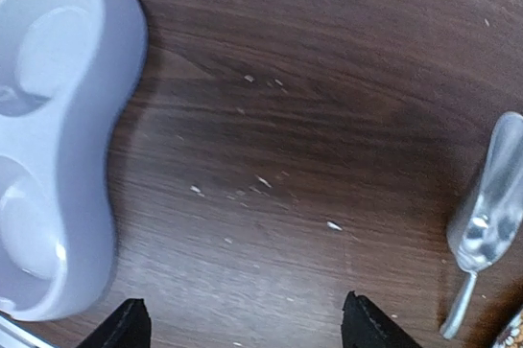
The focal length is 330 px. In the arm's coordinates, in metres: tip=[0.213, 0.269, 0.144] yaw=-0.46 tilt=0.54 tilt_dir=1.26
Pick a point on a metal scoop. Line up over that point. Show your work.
Metal scoop: pixel (483, 226)
Where the gripper would land: (261, 241)
Offset right in the image ≈ 0.153 m
Offset up in the image ≈ 0.004 m
Image right, in the arm's axes = (cos(yaw), sin(yaw)) = (cos(-0.46), sin(-0.46)) = (0.896, -0.444)
Image up, in the arm's axes = (-sin(yaw), cos(yaw)) = (0.444, 0.896)
Move = offset right × image right + offset up × image up = 0.153 × (0.896, -0.444) + 0.004 × (0.444, 0.896) = (0.139, -0.064) m
Goal = tip + move = (0.213, 0.269) + (0.139, -0.064) = (0.352, 0.205) m
Length of the move = √(0.139² + (-0.064)²) = 0.153 m
Lined up before moving (within 0.02 m)? 0.153 ≥ 0.02, so no
